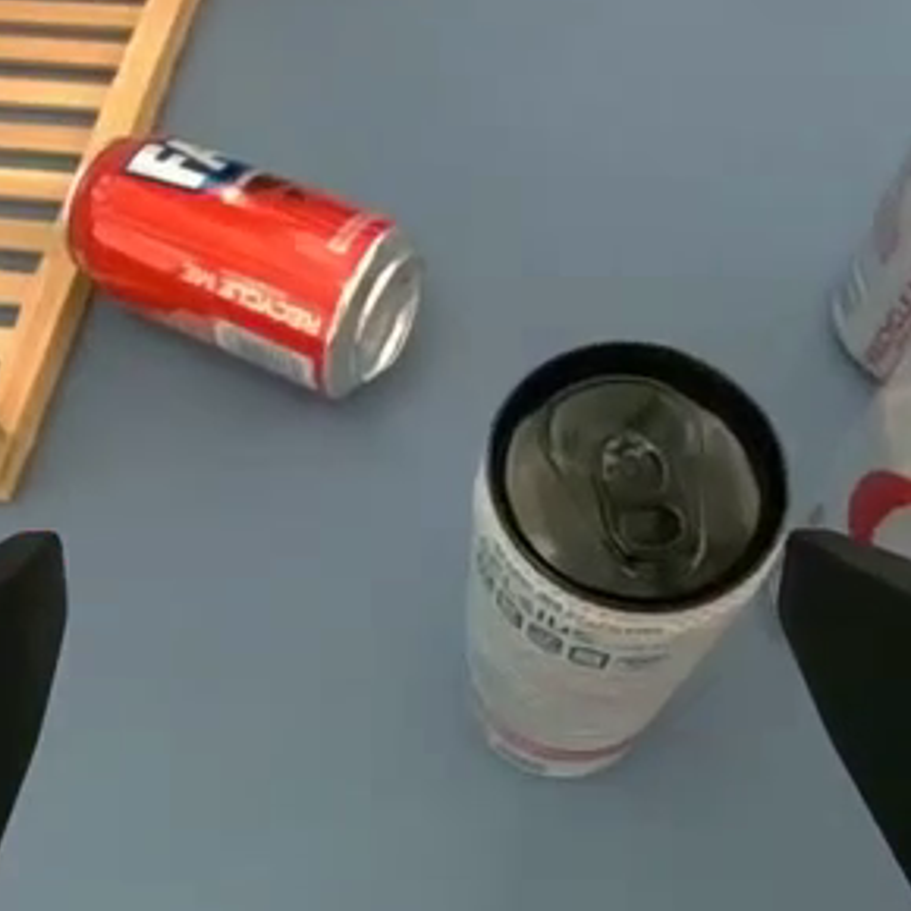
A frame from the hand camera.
**How long is it, the red can at (249, 268)? Answer in m. Round it. Just the number.**
0.13

**How far is the dark-topped can at (626, 554) from me, looking through this camera? Answer in m. Round it. Just the number.**
0.19

**I'd like to know the width of the red can at (249, 268). Answer in m. Round it. Just the number.**
0.06

**Could you estimate how far the red can at (249, 268) is from the camera? Answer in m. Round it. Just the number.**
0.34

**So how far is the dark-topped can at (626, 554) from the red can at (249, 268)? Answer in m. Round it. Just the number.**
0.19

